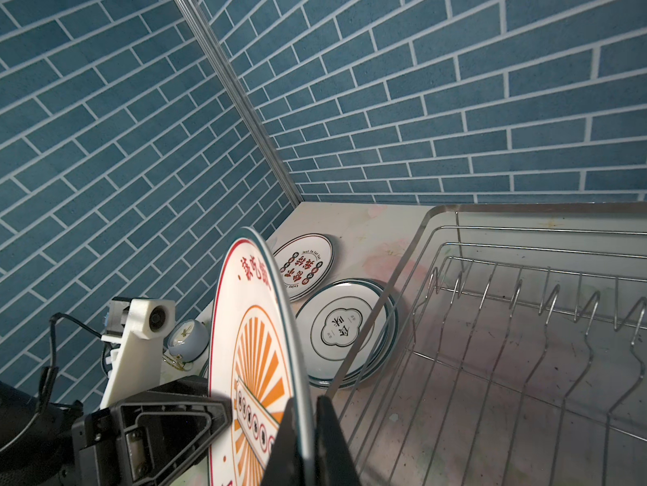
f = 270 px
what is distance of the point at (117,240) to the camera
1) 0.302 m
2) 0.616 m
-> 2
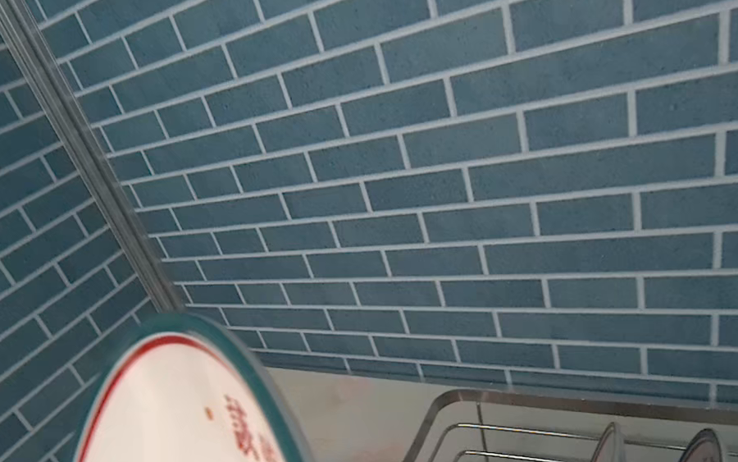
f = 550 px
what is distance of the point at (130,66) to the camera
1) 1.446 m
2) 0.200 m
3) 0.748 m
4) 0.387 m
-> 3
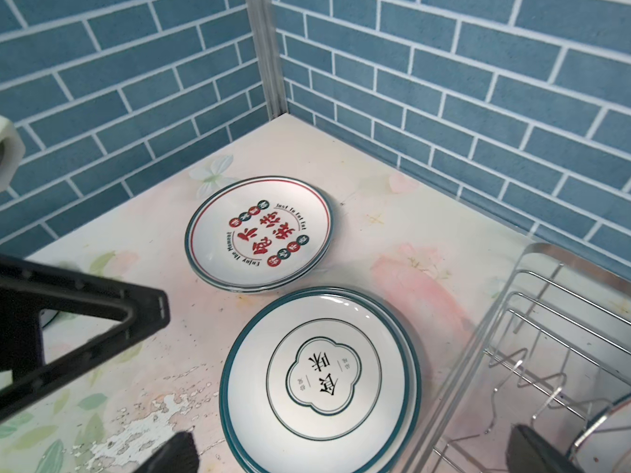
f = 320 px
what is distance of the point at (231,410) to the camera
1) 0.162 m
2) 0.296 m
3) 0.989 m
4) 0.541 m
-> 2
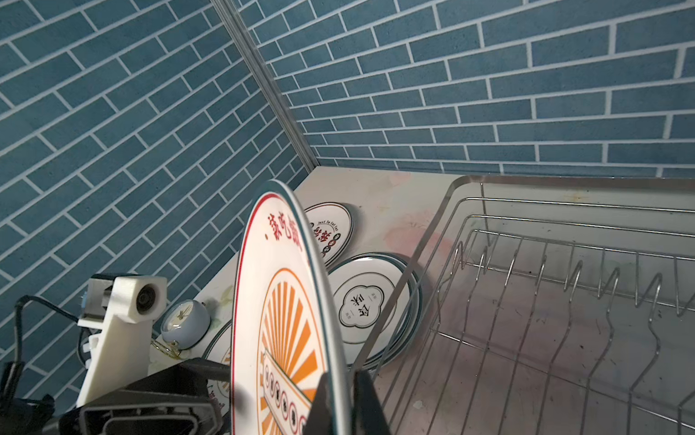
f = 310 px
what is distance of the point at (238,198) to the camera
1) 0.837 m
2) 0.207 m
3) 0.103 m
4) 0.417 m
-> 1
